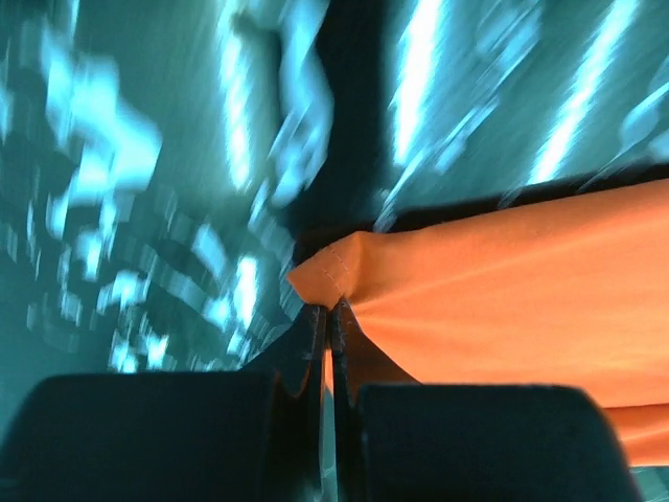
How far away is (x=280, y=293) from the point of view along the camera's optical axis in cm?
15.2

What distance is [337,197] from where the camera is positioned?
0.124 m

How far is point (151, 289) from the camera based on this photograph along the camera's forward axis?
15.0 centimetres

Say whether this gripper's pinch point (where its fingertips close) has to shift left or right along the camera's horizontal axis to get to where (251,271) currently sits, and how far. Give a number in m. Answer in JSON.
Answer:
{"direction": "left", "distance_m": 0.028}

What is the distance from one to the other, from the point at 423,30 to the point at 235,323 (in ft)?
0.401

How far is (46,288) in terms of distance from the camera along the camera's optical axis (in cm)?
15.0

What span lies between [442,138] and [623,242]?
68mm

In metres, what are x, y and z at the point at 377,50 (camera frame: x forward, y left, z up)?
(0.097, -0.010, 0.049)

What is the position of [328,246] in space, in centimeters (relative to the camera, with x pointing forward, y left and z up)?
(13.1, 0.2, 0.3)

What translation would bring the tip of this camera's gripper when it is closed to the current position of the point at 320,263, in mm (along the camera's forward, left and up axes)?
(-19, 3, 17)

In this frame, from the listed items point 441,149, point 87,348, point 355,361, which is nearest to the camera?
point 355,361

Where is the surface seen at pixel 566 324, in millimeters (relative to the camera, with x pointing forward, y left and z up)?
(156, -89, -27)

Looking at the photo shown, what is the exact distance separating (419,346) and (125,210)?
0.382ft

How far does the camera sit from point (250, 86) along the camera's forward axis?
4.01 inches

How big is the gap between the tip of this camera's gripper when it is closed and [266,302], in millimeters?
26

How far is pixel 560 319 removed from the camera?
0.153 meters

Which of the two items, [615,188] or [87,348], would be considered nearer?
[615,188]

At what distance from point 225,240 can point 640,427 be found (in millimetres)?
215

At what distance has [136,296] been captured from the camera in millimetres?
153

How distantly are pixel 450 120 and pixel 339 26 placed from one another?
0.122 feet

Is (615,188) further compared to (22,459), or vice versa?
(615,188)

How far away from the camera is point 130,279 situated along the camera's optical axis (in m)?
0.147

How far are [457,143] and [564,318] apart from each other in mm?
86

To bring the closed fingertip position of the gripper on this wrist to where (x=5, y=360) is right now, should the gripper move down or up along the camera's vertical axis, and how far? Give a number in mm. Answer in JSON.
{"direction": "down", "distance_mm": 28}

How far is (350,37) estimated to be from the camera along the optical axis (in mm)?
95

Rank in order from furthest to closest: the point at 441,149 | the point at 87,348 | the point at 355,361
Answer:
the point at 87,348 > the point at 441,149 > the point at 355,361
